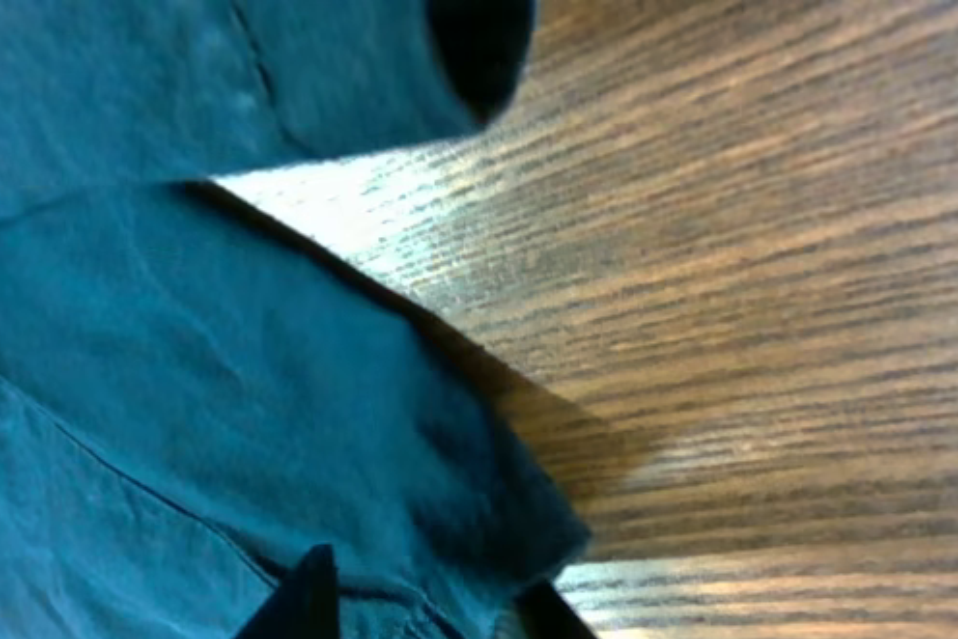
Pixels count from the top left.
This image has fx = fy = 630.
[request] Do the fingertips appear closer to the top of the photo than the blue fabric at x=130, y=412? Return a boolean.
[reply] false
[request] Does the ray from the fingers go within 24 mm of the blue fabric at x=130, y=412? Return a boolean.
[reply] false
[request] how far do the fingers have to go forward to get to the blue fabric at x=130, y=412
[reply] 1.1 in
